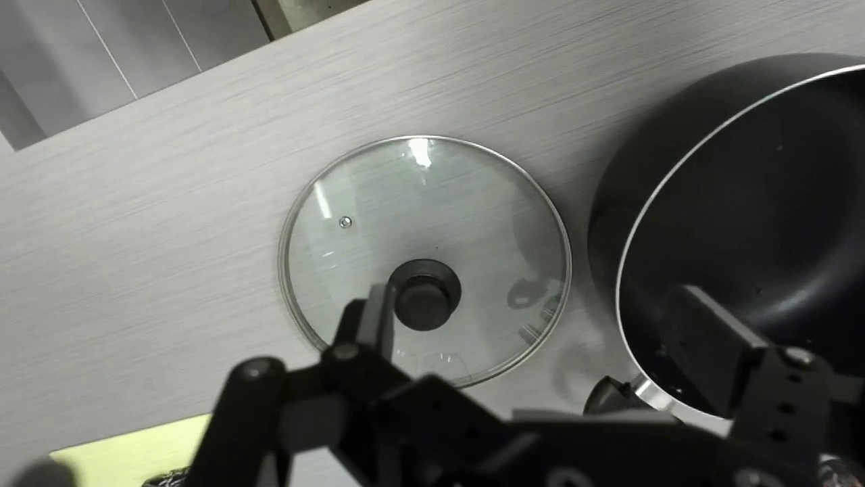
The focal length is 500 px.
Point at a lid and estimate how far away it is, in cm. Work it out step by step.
Position in the image: (432, 210)
Opposite edges: (286, 217), (567, 291)
Size in pixels = √((567 − 286)² + (291 − 217)²) = 291 px
Actual size ≈ 24.4 cm
Depth = focal length × actual size ÷ size in pixels = 500 × 24.4 ÷ 291 = 41.9 cm
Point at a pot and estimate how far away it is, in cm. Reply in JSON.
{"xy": [757, 197], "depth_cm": 38.9}
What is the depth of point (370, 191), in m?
0.40
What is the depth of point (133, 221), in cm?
41.4
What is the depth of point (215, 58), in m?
0.40
